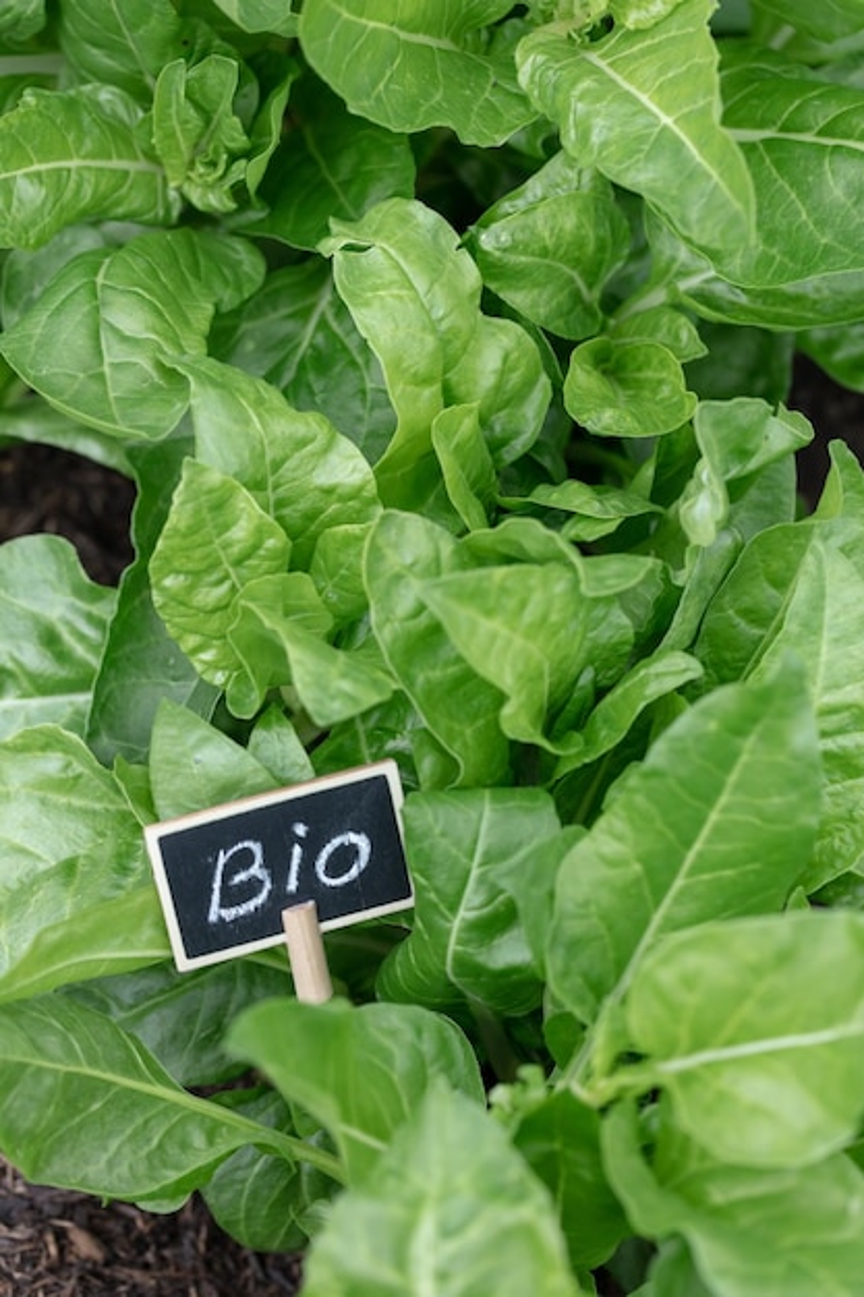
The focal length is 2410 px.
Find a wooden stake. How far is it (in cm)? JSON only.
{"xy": [307, 954], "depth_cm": 71.4}
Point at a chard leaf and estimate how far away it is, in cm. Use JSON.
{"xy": [688, 838], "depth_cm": 65.7}
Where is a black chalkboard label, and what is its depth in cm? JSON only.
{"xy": [280, 862], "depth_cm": 72.0}
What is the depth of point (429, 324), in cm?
74.4
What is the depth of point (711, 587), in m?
0.747
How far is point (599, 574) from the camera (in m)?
0.689
